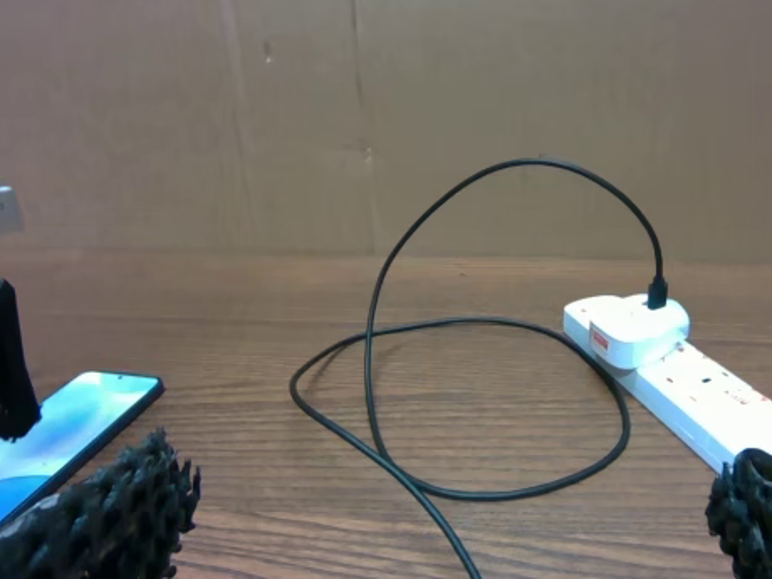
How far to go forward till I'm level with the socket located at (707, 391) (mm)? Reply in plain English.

The axial distance from the jaws to the socket located at (707, 391) is 223 mm.

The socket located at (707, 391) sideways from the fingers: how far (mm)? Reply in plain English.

For the fingers to line up with the socket located at (707, 391), the hand should shift 157 mm to the right.

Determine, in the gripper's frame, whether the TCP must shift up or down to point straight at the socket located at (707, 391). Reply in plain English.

In the gripper's frame, the vertical direction toward the socket located at (707, 391) is down.

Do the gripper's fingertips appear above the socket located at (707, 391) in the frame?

No.

